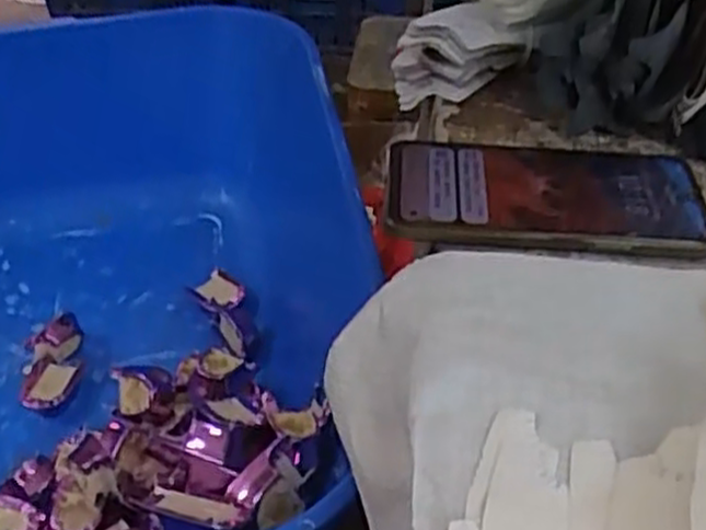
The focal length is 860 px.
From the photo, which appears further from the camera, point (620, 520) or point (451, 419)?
point (451, 419)

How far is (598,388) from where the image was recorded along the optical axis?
35.7cm

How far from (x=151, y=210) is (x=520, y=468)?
1.983 ft

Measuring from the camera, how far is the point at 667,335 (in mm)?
375

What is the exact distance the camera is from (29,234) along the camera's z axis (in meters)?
0.847

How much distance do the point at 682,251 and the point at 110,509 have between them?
36.8 centimetres

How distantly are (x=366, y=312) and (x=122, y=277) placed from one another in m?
0.429

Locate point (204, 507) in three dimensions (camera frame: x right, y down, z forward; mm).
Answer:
(-74, 121, 429)

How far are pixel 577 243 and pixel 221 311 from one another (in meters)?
0.365

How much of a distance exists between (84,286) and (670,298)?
548mm

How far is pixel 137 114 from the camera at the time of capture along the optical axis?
2.760 feet

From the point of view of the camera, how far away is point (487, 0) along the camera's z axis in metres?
0.552

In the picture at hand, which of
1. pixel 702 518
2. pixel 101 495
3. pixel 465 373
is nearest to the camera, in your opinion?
pixel 702 518

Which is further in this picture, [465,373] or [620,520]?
[465,373]

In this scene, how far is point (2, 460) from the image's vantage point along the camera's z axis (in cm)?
64.0

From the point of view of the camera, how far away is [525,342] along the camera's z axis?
373 millimetres

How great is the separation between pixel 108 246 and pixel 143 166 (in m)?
0.088

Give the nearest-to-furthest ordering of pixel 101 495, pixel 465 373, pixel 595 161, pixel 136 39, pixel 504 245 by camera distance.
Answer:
1. pixel 465 373
2. pixel 504 245
3. pixel 595 161
4. pixel 101 495
5. pixel 136 39

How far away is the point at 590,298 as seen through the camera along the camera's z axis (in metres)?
0.397

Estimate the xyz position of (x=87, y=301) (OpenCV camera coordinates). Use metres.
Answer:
(-0.238, 0.033, 0.767)

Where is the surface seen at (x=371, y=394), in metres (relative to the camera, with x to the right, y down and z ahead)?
(0.008, 0.057, 0.378)

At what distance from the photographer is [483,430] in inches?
13.19

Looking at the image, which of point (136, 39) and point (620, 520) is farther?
point (136, 39)
